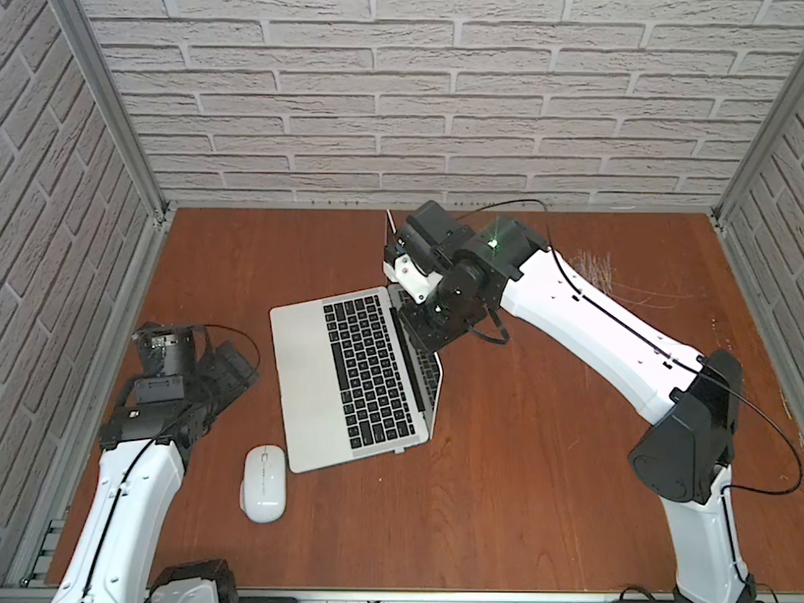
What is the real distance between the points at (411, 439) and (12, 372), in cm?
56.9
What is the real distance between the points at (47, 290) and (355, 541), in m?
0.586
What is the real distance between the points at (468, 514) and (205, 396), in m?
0.410
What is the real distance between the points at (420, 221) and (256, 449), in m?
0.474
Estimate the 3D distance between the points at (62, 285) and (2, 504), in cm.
32.2
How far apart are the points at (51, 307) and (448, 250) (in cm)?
65.3
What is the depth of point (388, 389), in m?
0.965
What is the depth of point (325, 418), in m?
0.933
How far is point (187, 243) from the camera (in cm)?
118.3
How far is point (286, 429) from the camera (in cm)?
92.2
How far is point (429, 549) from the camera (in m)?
0.827
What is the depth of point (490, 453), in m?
0.912
